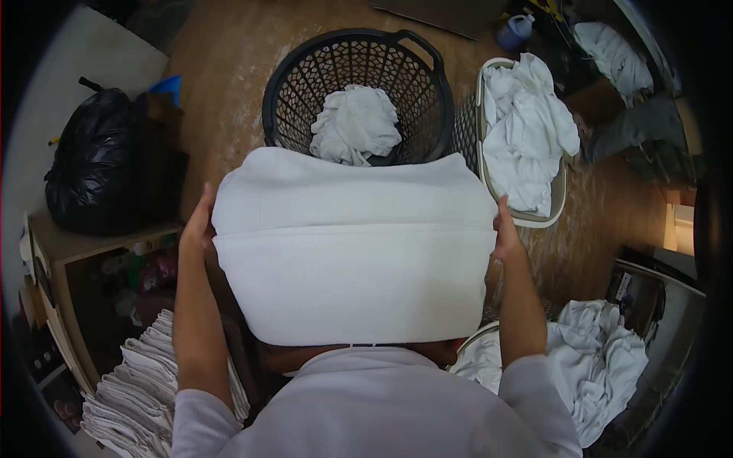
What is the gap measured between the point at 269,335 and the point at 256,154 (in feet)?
1.144

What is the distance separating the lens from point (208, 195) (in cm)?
38.6

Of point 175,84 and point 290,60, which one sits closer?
point 290,60

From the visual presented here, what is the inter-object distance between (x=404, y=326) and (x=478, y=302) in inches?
6.14

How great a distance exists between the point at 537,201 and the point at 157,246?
4.610 feet

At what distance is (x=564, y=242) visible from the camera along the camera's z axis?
34.71 inches

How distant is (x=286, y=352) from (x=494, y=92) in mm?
718

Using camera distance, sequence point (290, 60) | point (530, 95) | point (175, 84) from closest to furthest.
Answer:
point (530, 95) < point (290, 60) < point (175, 84)

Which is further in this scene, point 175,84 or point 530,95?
point 175,84

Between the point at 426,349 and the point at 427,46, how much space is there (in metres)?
0.667

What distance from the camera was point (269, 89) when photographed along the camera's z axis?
1.553ft

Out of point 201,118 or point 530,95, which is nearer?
point 530,95

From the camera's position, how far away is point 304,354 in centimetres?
36.6

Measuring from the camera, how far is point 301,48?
1.456ft

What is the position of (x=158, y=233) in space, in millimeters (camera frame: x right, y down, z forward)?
(-873, 10, 766)

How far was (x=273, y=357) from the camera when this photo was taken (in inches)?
15.00

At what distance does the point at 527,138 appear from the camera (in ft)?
1.319

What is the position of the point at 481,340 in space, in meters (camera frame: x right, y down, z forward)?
(0.363, 0.313, 0.544)

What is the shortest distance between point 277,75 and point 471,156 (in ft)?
1.783

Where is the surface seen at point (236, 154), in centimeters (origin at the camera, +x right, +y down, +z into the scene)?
(-49.6, -32.0, 85.0)

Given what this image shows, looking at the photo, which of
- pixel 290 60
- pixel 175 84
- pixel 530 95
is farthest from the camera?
pixel 175 84

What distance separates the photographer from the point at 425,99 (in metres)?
0.572

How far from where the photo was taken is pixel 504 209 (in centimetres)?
41.8
